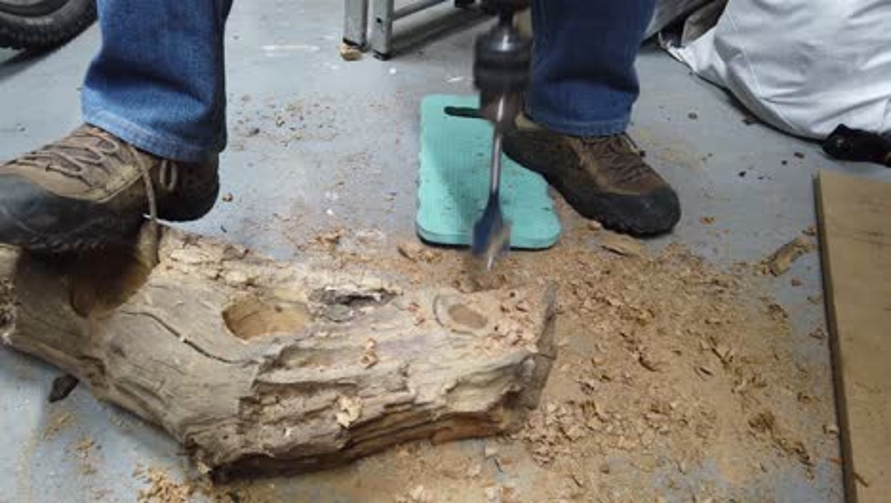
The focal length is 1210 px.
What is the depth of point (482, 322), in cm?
126.3
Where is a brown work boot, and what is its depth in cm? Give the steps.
Position in the image: (598, 178)
Edge pixels: (511, 132), (678, 218)
Size in pixels = √((678 − 511)² + (218 − 132)²) = 188 px
Real size ≈ 25.7 cm
Distance = focal length × real size / size in pixels = 1210 × 25.7 / 188 = 165.4 cm
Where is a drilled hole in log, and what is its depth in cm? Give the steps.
Position in the image: (265, 317)
Edge pixels: (223, 319), (311, 317)
Size in pixels = √((311 − 223)² + (319 − 317)²) = 88 px
Real size ≈ 9.1 cm
Distance = focal length × real size / size in pixels = 1210 × 9.1 / 88 = 125.1 cm
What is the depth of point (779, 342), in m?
1.45
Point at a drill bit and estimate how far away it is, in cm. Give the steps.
Position in the image: (492, 216)
Edge pixels: (488, 269), (497, 130)
Size in pixels = √((497 − 488)² + (269 − 130)²) = 139 px
Real size ≈ 14.8 cm
Distance = focal length × real size / size in pixels = 1210 × 14.8 / 139 = 128.8 cm
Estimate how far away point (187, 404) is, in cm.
118.2
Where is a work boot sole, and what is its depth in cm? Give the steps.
Position in the image: (600, 201)
Edge pixels: (505, 151), (671, 227)
Size in pixels = √((671 − 505)² + (227 − 151)²) = 183 px
Real size ≈ 24.5 cm
Distance = focal length × real size / size in pixels = 1210 × 24.5 / 183 = 162.0 cm
